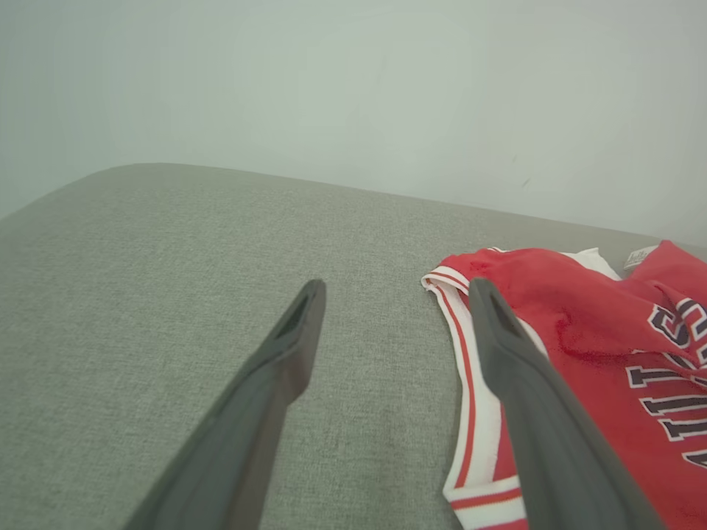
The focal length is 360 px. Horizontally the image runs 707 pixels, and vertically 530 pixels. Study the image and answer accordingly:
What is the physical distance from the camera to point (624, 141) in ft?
1.747

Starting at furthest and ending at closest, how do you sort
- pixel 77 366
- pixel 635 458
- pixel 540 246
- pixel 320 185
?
pixel 320 185, pixel 540 246, pixel 77 366, pixel 635 458

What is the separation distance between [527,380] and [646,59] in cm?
65.5

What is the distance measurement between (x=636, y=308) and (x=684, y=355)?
36 mm

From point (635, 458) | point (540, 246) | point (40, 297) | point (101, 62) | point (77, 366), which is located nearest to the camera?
point (635, 458)

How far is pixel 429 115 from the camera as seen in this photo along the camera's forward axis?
54.6 cm

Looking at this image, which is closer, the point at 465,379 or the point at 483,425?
the point at 483,425

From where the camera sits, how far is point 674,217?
583 mm

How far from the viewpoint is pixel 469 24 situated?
48.4 centimetres

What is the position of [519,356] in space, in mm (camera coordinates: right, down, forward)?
(37, 20, 75)

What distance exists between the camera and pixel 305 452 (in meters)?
0.166

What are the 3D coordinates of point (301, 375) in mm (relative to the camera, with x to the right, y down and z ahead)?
(-12, 27, 87)

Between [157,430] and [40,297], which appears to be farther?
[40,297]

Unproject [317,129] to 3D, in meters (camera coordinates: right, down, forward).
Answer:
(-0.054, -0.213, 0.573)

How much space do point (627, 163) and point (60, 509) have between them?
0.755 m

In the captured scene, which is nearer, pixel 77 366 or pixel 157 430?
pixel 157 430

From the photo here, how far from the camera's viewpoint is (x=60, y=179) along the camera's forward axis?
0.651m

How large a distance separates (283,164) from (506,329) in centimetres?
57.1

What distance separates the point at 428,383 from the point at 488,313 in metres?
0.123

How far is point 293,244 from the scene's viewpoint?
0.302 m

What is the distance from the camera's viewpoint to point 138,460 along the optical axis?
0.525 ft

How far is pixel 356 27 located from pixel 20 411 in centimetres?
54.2

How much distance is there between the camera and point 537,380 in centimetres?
6.9
